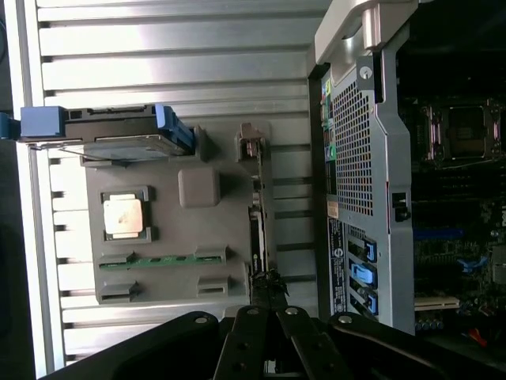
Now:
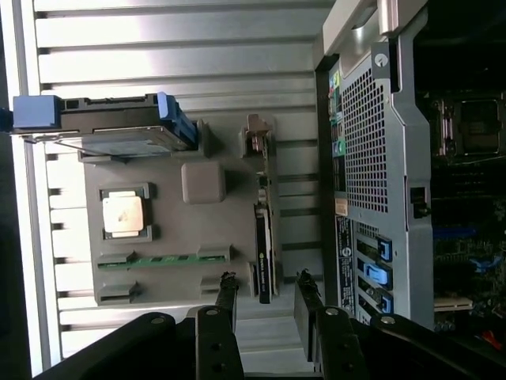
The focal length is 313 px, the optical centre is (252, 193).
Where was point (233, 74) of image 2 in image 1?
[229, 81]
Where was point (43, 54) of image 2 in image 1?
[47, 62]
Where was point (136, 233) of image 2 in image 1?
[136, 235]
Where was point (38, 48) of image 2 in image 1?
[41, 56]
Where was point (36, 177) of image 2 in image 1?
[40, 180]
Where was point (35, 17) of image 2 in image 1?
[39, 27]
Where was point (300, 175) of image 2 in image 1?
[295, 178]
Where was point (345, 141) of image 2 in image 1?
[335, 146]
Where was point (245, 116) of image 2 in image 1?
[239, 124]
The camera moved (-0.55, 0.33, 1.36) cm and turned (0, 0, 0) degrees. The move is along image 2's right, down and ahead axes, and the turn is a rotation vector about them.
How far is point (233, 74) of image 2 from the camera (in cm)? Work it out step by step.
Match in image 1: (229, 81)
Lens distortion: small
With the camera's turn undone = (229, 81) rotated by (0, 0, 0) degrees = (229, 81)
Parallax in y = 81 - 74 = 7 px, too small to triangulate
Depth ≈ 35.6 cm
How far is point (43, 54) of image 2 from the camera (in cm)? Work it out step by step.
Match in image 1: (47, 62)
Lens distortion: small
With the camera's turn undone = (47, 62) rotated by (0, 0, 0) degrees = (47, 62)
Parallax in y = 62 - 54 = 8 px, too small to triangulate
Depth ≈ 35.2 cm
